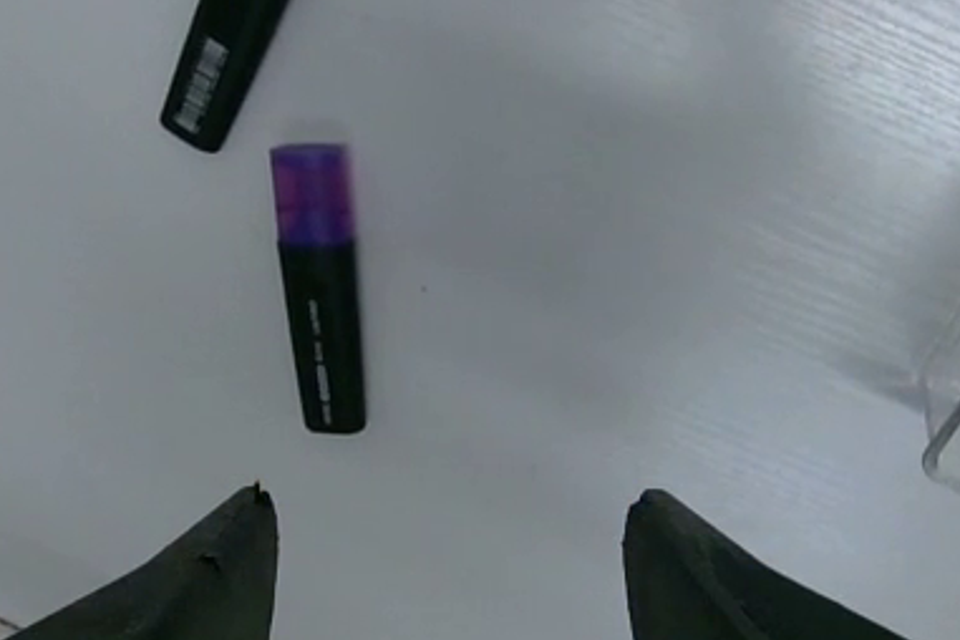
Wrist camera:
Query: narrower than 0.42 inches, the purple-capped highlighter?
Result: no
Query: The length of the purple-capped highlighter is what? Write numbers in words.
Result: four inches
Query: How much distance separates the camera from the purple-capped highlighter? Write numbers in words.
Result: fourteen inches
